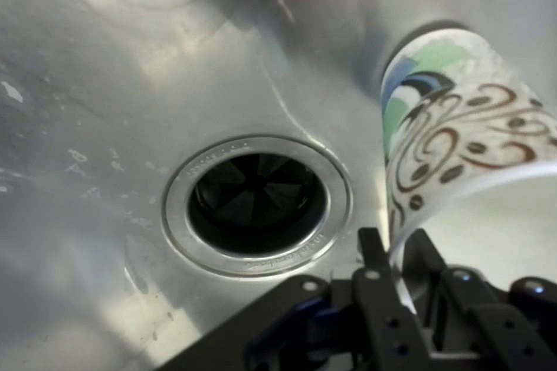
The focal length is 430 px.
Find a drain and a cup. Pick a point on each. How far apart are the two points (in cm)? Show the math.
Drain: pixel (258, 199), depth ≈ 30.5 cm
Cup: pixel (473, 125), depth ≈ 13.9 cm
Offset across the image ≈ 9.1 cm
Depth offset = 30.5 − 13.9 = 16.6 cm
Distance = √(offset across the image² + depth offset²) = √(9.1² + 16.6²) = 18.9 cm
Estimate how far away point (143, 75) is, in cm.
20.1
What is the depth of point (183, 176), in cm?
24.6
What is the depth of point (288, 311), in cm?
10.8
